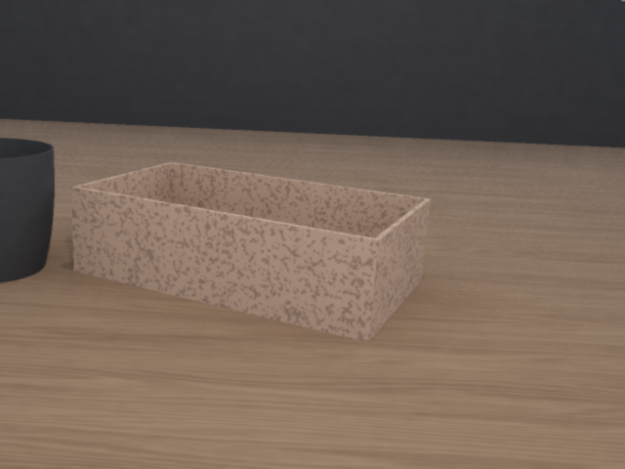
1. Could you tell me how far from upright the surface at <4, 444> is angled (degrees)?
90°
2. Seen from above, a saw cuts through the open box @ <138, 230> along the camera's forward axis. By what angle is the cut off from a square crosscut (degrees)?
22°
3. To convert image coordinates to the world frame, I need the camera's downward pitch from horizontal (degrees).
16°
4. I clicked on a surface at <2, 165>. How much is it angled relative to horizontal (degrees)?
90°
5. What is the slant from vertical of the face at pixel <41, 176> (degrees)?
1°
